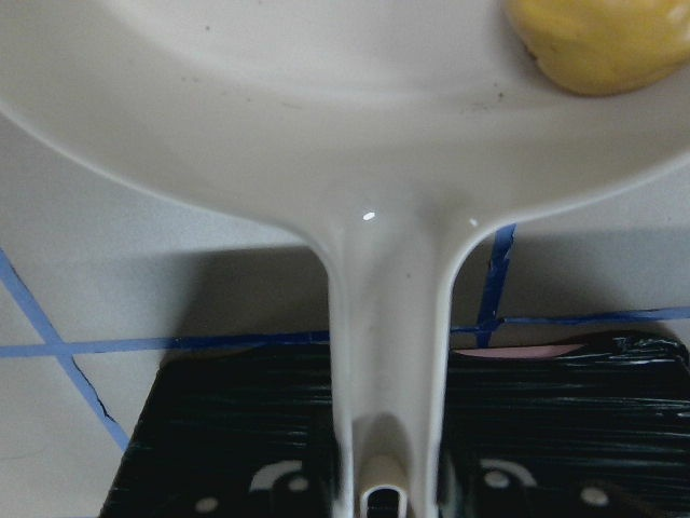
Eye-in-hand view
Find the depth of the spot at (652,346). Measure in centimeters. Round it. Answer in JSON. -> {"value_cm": 27}
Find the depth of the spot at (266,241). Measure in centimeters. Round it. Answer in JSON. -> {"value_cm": 23}
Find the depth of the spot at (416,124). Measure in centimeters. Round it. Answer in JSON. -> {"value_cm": 17}
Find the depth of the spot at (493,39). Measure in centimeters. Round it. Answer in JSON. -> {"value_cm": 16}
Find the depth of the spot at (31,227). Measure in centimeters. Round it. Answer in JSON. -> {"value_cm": 22}
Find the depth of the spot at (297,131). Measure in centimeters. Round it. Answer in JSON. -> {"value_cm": 16}
